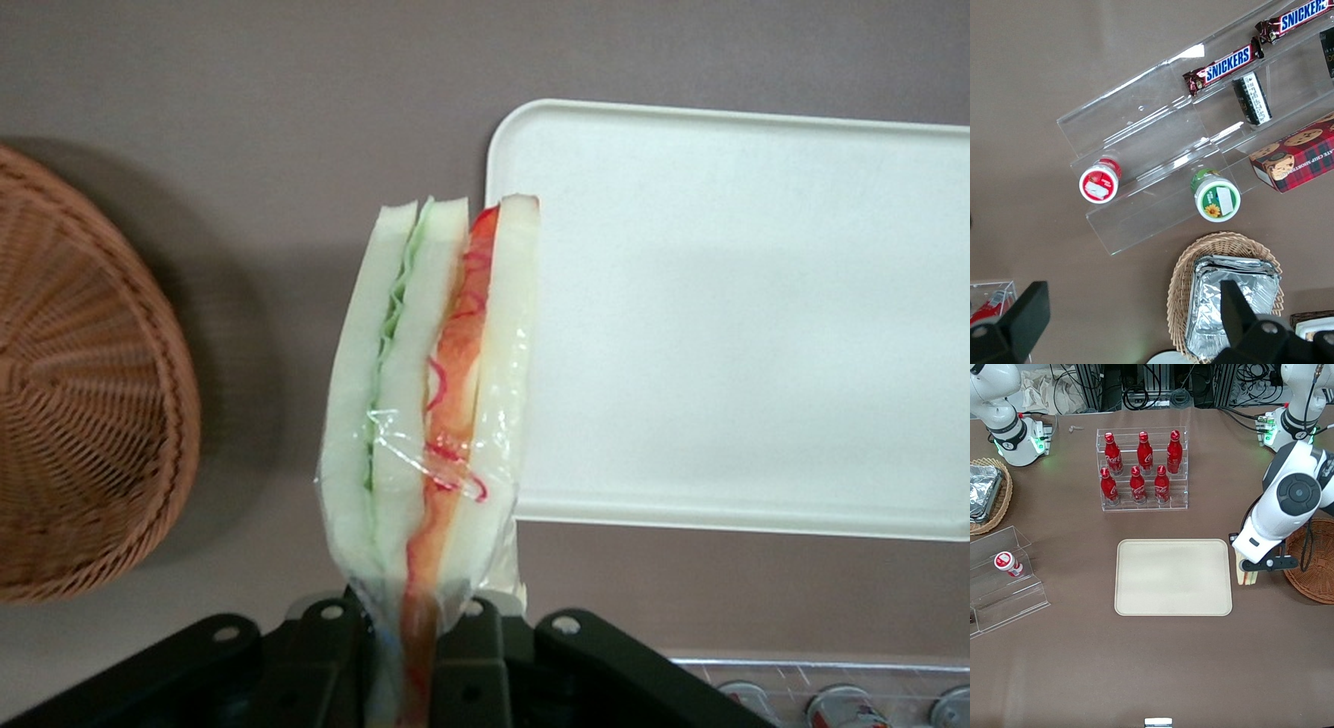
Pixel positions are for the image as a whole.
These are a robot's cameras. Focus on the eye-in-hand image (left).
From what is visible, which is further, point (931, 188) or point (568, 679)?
point (931, 188)

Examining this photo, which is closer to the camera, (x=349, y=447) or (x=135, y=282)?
(x=349, y=447)

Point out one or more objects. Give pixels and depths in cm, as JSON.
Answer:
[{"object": "triangular white-bread sandwich", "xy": [430, 440], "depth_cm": 13.0}]

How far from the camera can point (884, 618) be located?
1.442ft

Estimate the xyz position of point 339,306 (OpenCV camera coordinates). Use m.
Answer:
(-0.096, -0.041, 0.375)

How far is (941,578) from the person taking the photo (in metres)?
0.428

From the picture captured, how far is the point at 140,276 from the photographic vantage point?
0.312 meters

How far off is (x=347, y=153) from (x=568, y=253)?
0.475 feet

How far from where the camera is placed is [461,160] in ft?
1.140

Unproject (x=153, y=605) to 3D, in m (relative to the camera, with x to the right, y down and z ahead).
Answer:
(-0.255, 0.177, 0.444)

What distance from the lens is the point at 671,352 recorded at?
379 mm

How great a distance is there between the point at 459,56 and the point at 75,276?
0.864 ft

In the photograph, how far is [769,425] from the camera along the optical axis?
393mm

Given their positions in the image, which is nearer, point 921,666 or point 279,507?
point 279,507

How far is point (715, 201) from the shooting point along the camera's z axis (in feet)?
1.151

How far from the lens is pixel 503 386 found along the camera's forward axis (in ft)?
0.452

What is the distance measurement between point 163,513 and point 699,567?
1.199 ft

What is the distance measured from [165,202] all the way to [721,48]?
33.9 centimetres
